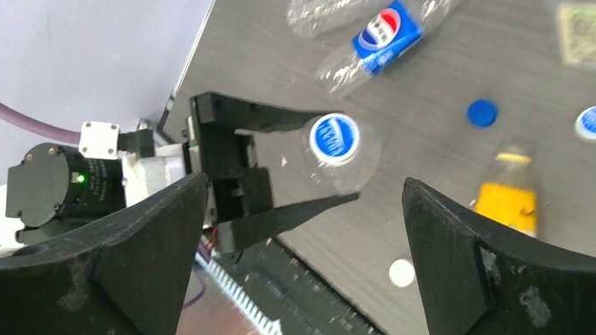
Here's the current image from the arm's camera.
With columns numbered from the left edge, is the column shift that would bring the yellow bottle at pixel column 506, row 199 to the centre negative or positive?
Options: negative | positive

negative

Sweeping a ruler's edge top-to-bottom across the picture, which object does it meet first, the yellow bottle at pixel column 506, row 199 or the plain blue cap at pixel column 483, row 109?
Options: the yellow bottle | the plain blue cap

the plain blue cap

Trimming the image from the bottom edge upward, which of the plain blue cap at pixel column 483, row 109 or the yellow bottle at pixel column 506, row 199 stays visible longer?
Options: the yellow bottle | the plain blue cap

the plain blue cap

